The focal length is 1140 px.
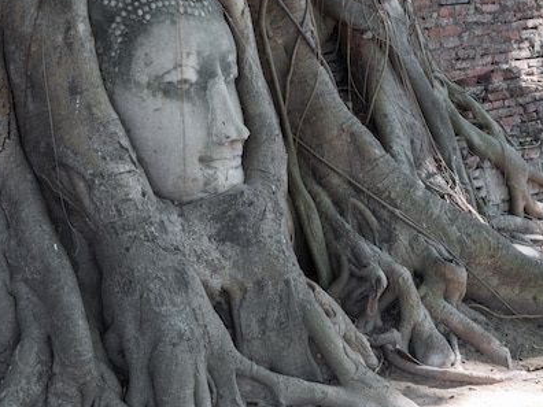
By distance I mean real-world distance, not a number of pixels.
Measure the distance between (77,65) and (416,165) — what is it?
7.88ft

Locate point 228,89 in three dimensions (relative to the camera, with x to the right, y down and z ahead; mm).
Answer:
(-185, -489, 4888)

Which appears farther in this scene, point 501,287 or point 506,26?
point 506,26

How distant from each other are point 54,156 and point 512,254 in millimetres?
2460

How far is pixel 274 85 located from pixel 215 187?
3.29 ft

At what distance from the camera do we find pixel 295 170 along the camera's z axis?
562 cm

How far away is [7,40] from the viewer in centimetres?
458

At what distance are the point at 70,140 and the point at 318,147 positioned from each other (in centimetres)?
167

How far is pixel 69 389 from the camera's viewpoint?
4284mm

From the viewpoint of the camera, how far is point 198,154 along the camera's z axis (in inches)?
187

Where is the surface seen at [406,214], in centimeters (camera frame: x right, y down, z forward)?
(67, 5, 569)

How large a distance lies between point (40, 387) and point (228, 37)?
167cm

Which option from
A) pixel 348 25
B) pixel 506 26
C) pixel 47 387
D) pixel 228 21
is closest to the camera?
pixel 47 387

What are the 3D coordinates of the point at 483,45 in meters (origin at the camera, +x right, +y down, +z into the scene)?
(1.42, -1.05, 7.62)

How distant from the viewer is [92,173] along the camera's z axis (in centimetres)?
445

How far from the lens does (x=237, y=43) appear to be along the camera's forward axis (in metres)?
5.08

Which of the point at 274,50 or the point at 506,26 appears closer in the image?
the point at 274,50

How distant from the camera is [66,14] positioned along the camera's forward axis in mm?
4507

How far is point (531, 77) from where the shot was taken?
25.9ft

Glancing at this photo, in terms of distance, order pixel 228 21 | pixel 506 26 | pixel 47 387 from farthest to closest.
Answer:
pixel 506 26 > pixel 228 21 > pixel 47 387

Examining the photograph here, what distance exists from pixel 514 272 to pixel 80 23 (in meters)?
2.55

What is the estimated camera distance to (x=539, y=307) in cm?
573

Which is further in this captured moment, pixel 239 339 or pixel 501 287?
pixel 501 287
